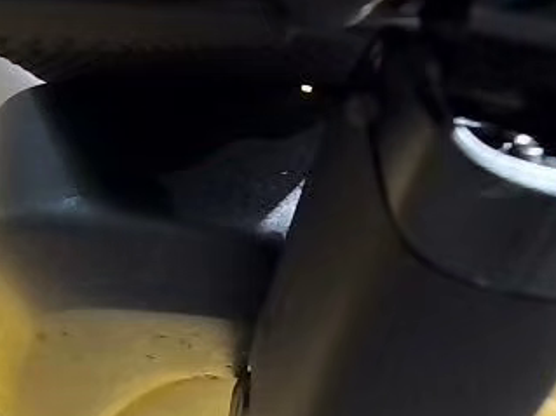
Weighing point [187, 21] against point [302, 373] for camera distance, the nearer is point [187, 21].
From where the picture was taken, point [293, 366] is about 0.078 m away.
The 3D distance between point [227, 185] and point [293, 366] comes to 0.028 m.
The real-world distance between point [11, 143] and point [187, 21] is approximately 0.042 m.
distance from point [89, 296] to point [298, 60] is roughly 0.048 m
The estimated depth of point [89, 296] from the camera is 0.080 m.
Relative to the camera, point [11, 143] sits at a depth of 0.081 m.
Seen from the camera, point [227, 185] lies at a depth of 0.081 m.
